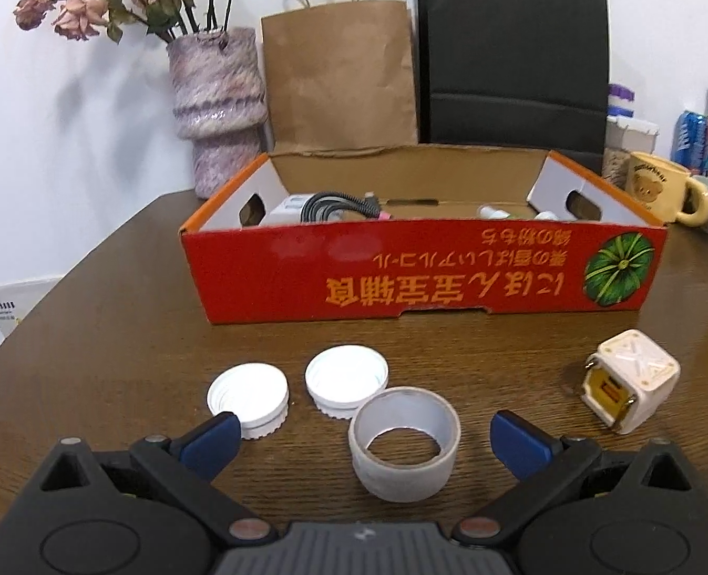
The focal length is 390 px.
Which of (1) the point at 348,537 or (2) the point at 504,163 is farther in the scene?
(2) the point at 504,163

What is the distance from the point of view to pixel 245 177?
0.34 meters

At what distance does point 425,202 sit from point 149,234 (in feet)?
1.11

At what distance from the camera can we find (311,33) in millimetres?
462

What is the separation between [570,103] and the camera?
427mm

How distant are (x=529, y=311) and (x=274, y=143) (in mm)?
483

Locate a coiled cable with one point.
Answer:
(334, 205)

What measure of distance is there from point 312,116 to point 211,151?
0.486ft

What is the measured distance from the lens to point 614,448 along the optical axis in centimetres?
15.1

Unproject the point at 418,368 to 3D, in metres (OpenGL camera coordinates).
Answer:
(0.036, -0.045, -0.215)

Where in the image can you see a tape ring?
(402, 444)

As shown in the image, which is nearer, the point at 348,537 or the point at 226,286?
the point at 348,537

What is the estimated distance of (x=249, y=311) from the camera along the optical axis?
0.26 metres

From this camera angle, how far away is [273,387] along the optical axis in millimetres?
187

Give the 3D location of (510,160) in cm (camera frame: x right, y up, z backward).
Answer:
(17.8, 14.9, -41.0)

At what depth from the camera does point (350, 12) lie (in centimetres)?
44.1

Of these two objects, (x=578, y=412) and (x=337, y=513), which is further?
(x=578, y=412)

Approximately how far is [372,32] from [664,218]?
1.541 ft

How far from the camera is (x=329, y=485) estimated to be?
15.5cm
